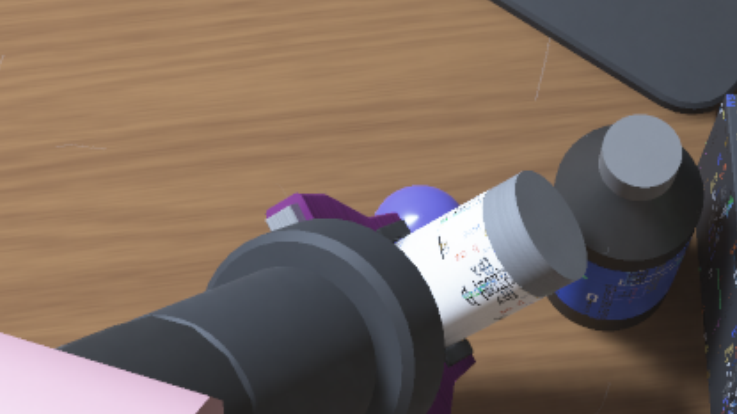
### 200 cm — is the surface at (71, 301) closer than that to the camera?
yes

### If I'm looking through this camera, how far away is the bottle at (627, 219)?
approximately 62.5 cm

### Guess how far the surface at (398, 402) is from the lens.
approximately 52.8 cm

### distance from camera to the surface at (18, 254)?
approximately 73.3 cm

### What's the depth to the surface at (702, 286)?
approximately 71.5 cm

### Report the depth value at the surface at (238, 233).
approximately 73.5 cm

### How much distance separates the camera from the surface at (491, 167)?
approximately 74.5 cm

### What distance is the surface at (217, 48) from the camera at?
approximately 77.1 cm

